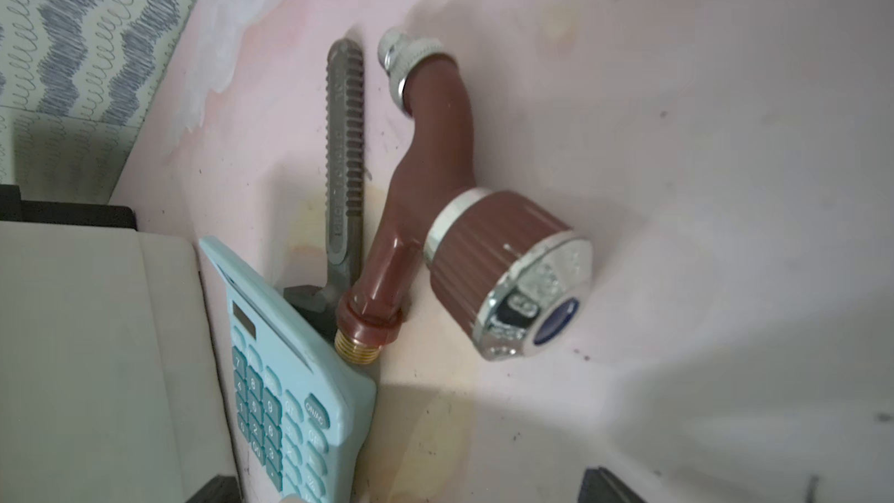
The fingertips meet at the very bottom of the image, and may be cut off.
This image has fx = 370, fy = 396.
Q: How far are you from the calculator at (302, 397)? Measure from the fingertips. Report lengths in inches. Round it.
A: 4 inches.
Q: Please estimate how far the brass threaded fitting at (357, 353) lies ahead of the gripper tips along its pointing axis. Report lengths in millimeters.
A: 61 millimeters.
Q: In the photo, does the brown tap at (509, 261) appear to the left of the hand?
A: No.
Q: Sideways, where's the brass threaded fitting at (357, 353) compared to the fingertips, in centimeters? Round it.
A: Left: 2 centimeters.
